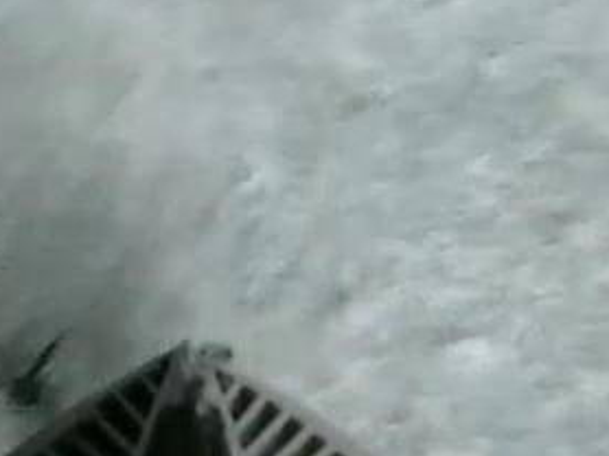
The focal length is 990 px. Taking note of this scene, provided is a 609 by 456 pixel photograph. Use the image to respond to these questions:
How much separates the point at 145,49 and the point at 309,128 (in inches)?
1.54

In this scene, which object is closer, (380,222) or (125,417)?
(125,417)

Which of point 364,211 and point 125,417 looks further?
point 364,211

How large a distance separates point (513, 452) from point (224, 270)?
61mm

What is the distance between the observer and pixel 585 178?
0.195 meters

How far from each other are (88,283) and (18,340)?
1.7 cm

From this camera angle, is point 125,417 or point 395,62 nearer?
point 125,417

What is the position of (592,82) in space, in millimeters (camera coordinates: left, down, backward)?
(-57, -29, -202)

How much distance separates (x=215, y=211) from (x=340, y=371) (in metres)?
0.039

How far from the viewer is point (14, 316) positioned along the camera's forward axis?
0.604 ft

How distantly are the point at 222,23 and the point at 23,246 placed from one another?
0.062 metres

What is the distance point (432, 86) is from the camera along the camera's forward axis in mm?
201

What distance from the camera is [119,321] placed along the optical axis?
18.4 cm

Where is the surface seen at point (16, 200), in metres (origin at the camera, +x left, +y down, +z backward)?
(0.057, -0.005, -0.192)

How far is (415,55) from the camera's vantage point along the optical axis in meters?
0.204

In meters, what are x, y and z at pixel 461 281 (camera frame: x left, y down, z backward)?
(-0.029, 0.010, -0.187)

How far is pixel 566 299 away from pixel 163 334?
0.075 metres

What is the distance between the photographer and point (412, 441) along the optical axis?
177mm

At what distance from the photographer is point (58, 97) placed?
201 mm

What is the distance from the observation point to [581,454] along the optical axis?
0.580ft

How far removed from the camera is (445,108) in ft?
0.655
